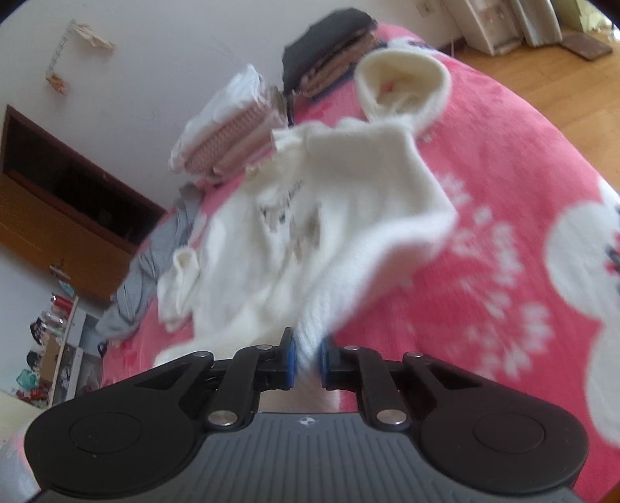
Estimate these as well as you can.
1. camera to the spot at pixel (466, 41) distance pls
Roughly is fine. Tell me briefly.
The range from the camera to the spot at pixel (466, 41) is 103 centimetres.
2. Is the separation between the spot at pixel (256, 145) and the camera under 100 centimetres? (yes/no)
Yes
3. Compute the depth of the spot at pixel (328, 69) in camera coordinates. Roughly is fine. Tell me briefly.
From the viewpoint of this photo, the spot at pixel (328, 69) is 53 centimetres away.
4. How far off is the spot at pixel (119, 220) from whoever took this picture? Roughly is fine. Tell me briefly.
The range from the camera to the spot at pixel (119, 220) is 237 centimetres.
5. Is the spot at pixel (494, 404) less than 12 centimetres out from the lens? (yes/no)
Yes
